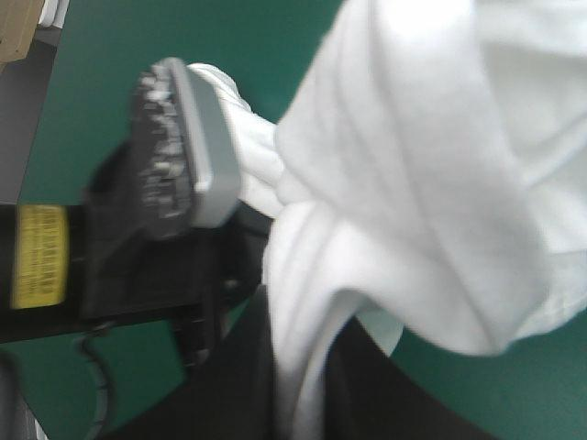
Looking at the spot at pixel (39,370) and the spot at pixel (282,297), the one further back is the spot at pixel (39,370).
From the spot at pixel (39,370) to the spot at pixel (437,363) it is 53.0 centimetres.
The estimated depth of the spot at pixel (437,363) from the camera is 26.4 centimetres.
The z-distance from the camera to the spot at pixel (393,405) is 6.8 centimetres.
The depth of the spot at pixel (341,357) is 8.3 centimetres.
The direct distance between the spot at pixel (341,357) and the spot at pixel (453,396) works out to 20.8 centimetres.
